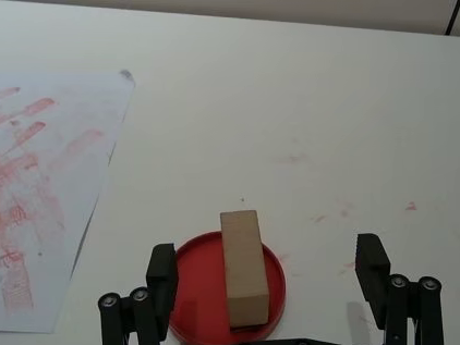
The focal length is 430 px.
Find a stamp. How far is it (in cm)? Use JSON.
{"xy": [243, 266], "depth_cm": 19.5}
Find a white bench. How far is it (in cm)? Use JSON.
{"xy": [452, 120], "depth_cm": 34.6}
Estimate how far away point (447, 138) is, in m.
0.331
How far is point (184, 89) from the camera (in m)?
0.348
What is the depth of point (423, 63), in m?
0.398
